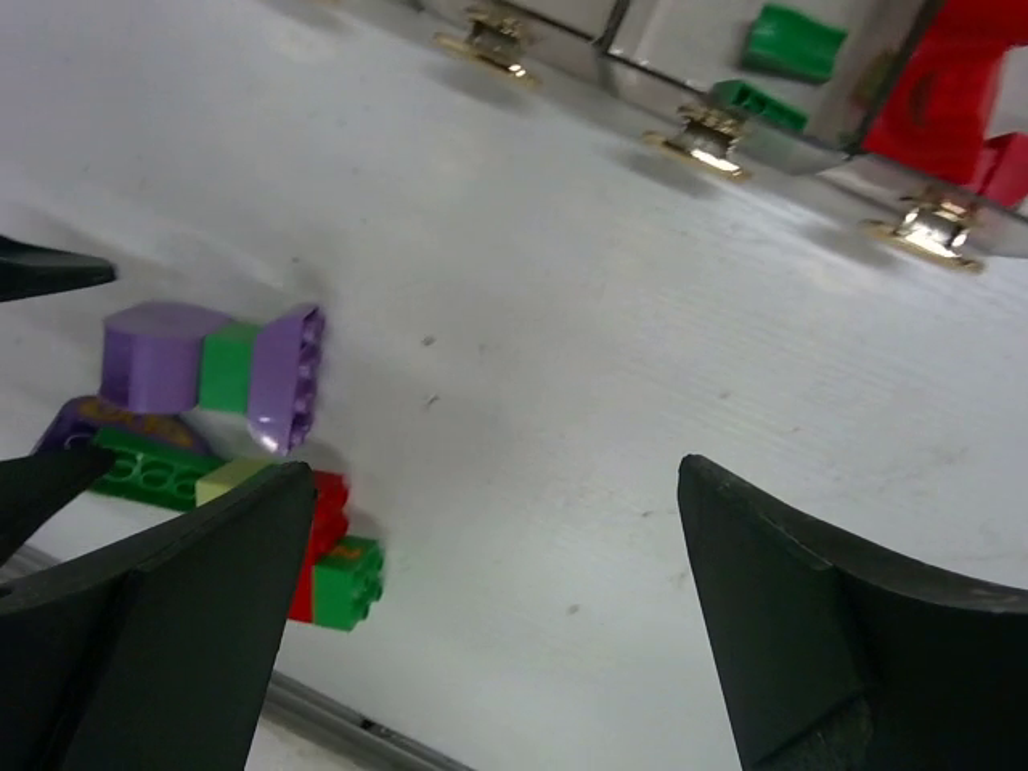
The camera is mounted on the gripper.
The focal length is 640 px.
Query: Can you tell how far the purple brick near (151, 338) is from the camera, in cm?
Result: Approx. 24.3 cm
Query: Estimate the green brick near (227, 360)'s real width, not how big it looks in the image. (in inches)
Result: Approx. 0.8 in
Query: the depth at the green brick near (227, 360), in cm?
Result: Approx. 26.2 cm
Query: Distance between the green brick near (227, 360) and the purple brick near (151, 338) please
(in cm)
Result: Approx. 2.9 cm
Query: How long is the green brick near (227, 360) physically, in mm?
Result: Approx. 38 mm
